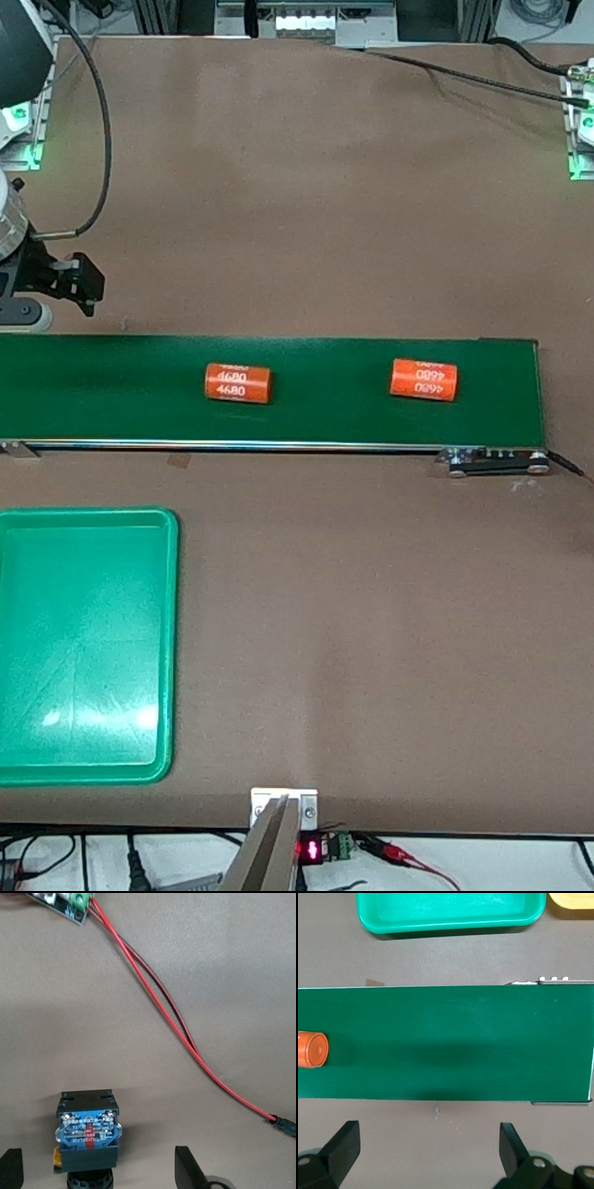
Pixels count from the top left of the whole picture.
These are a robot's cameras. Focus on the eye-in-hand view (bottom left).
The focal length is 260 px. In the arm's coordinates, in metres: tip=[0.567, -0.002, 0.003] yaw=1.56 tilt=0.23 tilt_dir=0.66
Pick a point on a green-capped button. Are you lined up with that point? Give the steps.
Green-capped button: pixel (88, 1136)
Going straight down, the gripper lands at: (100, 1153)
Error right in the picture: about -0.007 m
Error up in the picture: about 0.021 m
Picture right, in the arm's axes = (cos(yaw), sin(yaw)) = (cos(1.56), sin(1.56)) = (0.011, 1.000)
Picture up, in the arm's axes = (-sin(yaw), cos(yaw)) = (-1.000, 0.011)
Move = error right * picture right + error up * picture up = -0.007 * (0.011, 1.000) + 0.021 * (-1.000, 0.011) = (-0.021, -0.007) m
Target = tip + move = (0.567, -0.002) + (-0.021, -0.007) = (0.546, -0.009) m
Distance to move = sqrt((-0.021)^2 + (-0.007)^2) = 0.022 m
Lined up (within 0.02 m)? 0.022 >= 0.02, so no
